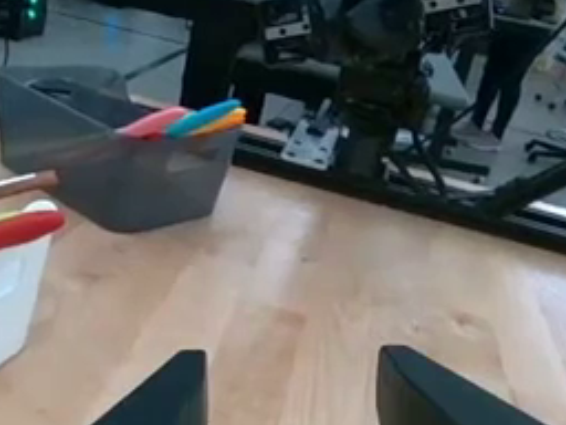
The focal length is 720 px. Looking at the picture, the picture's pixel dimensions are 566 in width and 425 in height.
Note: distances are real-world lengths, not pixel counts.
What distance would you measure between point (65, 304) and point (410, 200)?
42.4 centimetres

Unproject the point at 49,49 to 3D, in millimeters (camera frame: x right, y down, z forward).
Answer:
(-1265, -877, 3808)

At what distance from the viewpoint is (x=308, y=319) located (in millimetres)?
495

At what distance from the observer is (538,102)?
5.287 meters

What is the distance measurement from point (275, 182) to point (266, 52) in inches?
6.74

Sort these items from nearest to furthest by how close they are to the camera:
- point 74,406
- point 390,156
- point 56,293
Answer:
point 74,406
point 56,293
point 390,156

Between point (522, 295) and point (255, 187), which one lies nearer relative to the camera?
point (522, 295)

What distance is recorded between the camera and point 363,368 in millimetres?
453

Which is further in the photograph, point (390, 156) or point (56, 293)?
point (390, 156)

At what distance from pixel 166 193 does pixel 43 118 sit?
0.387 feet

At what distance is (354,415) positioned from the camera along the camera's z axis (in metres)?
0.405

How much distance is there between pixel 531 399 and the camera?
470 millimetres

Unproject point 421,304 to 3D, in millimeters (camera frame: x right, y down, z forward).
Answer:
(105, 71, 562)

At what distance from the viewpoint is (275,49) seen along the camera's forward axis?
0.604m

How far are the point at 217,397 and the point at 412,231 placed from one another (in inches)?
14.42

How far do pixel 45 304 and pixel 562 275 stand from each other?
1.593 feet

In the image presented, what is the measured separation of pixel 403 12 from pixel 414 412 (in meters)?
0.490

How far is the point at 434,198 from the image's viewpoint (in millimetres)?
759

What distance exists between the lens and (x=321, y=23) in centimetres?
56.9

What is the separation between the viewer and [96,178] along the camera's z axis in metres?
0.540

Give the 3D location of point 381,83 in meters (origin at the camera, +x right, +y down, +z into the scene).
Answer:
(0.095, -0.128, 0.728)

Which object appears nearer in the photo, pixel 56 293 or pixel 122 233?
pixel 56 293

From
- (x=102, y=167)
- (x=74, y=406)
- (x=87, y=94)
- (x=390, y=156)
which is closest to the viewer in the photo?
(x=74, y=406)
